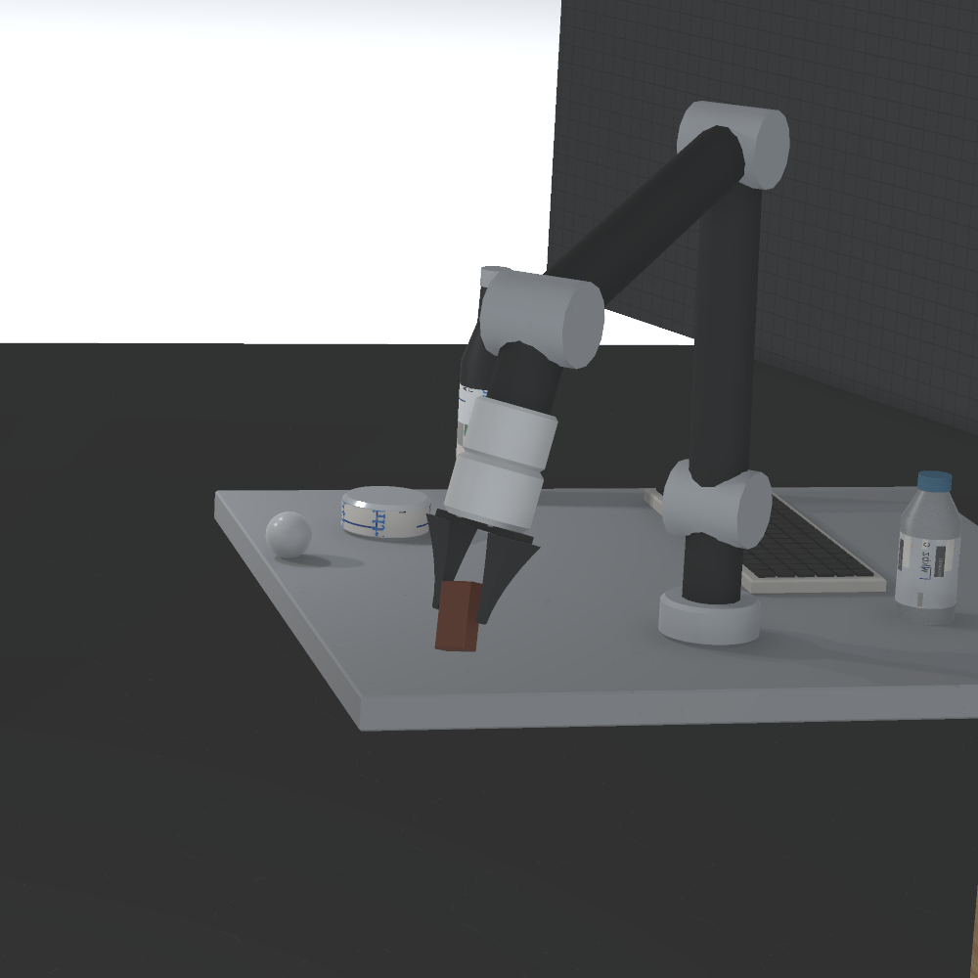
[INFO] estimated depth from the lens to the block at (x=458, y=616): 9.9 feet
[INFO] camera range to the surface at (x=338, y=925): 15.7 feet
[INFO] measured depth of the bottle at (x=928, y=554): 11.4 feet
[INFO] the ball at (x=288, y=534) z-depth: 11.7 feet
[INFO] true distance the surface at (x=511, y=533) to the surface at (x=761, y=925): 6.5 feet
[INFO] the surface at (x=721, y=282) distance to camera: 10.8 feet
